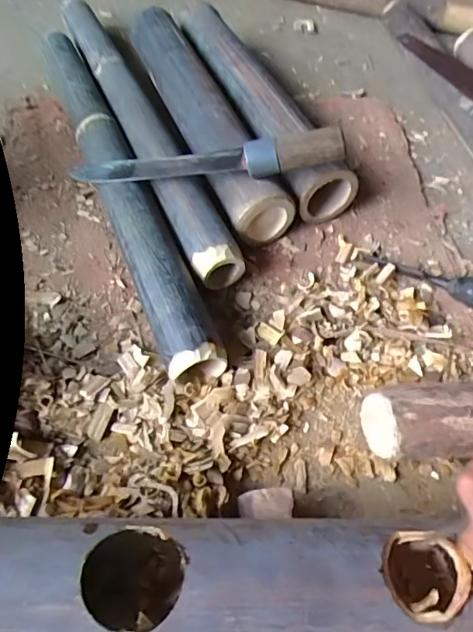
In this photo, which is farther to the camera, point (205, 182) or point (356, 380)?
point (205, 182)

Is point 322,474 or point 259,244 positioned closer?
point 322,474

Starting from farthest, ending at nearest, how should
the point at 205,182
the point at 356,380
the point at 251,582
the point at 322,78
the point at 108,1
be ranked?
1. the point at 108,1
2. the point at 322,78
3. the point at 205,182
4. the point at 356,380
5. the point at 251,582

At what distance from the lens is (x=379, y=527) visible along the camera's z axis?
33.8cm

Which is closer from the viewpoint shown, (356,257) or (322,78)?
(356,257)

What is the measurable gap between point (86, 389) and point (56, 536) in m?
0.166

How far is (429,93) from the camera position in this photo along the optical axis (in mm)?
733

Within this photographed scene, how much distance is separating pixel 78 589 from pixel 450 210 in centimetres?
61.2

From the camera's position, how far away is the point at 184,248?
51.7 centimetres

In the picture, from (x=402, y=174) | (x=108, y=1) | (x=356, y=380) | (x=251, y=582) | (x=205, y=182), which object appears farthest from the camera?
(x=108, y=1)

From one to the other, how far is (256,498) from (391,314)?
0.252 m

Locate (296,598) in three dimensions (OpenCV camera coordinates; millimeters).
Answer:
(38, 180, 296)

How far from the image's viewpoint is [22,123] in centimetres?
68.5

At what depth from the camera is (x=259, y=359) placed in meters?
0.466

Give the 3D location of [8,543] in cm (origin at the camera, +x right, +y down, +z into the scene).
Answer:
(-14.0, 14.0, 28.6)

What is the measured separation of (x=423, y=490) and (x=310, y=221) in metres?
0.331

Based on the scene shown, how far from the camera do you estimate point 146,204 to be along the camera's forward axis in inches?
20.88

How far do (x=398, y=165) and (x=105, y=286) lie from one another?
17.49 inches

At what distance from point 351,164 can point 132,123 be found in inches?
12.07

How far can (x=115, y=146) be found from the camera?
58.4cm

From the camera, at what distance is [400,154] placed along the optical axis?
681mm

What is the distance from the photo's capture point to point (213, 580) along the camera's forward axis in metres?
0.293

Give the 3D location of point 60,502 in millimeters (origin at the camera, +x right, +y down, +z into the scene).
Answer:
(-147, 156, 389)
